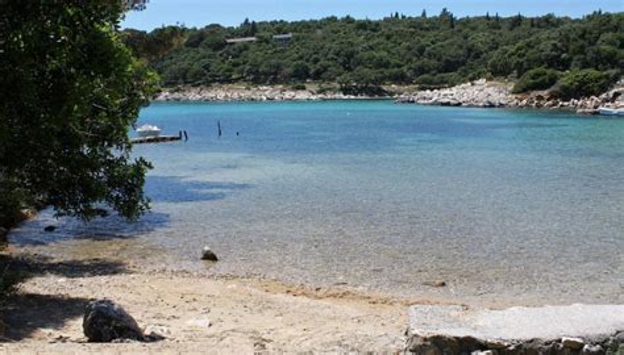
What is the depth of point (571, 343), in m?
8.00
